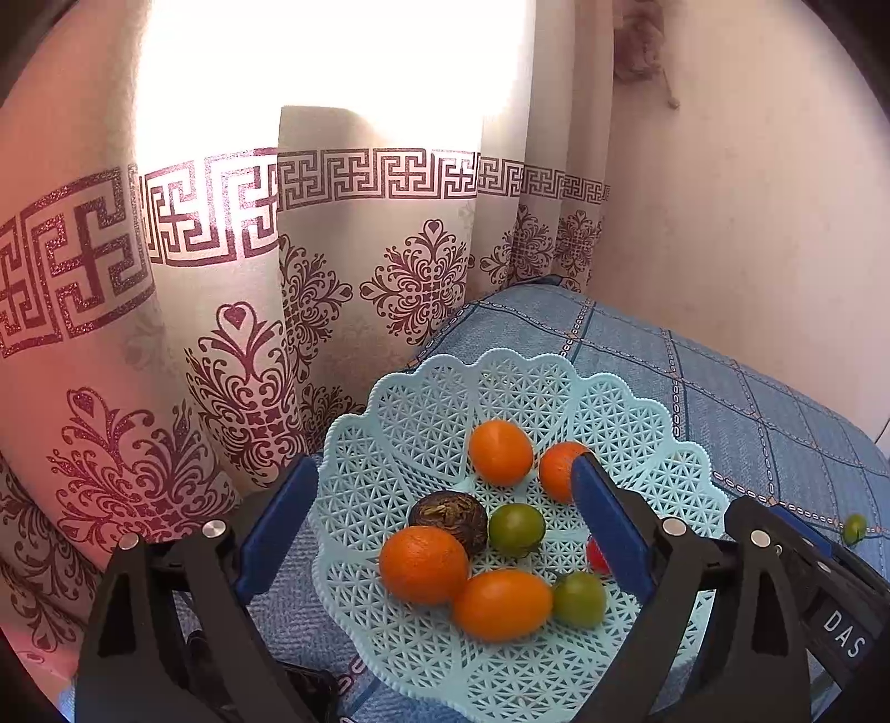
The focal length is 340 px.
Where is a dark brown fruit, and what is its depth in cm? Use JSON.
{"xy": [455, 513], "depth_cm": 15.6}
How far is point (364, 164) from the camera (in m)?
0.269
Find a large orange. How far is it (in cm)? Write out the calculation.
Location: (502, 455)
Edges: (485, 421), (516, 483)
Apparent span = √((516 - 485)² + (483 - 421)²) = 69 px
Real span ≈ 4.2 cm
Distance = focal length · real span / apparent span = 340 · 4.2 / 69 = 20.7 cm
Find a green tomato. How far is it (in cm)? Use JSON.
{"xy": [517, 528], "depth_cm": 15.0}
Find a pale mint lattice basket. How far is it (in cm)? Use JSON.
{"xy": [390, 455], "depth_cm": 18.6}
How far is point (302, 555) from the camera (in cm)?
14.6
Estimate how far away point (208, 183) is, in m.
0.104
